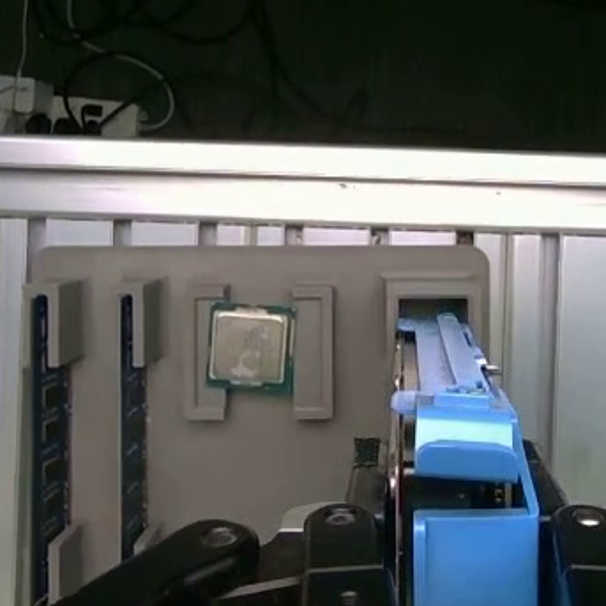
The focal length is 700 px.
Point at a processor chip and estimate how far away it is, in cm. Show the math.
Position in the image: (251, 336)
Opposite edges: (248, 386), (253, 307)
Span in pixels = √((253 - 248)² + (386 - 307)²) = 79 px
Physical span ≈ 3.5 cm
Depth = focal length × physical span / span in pixels = 700 × 3.5 / 79 = 31.0 cm
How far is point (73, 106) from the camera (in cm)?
113.0
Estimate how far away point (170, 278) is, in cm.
31.4
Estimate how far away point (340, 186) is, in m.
0.327
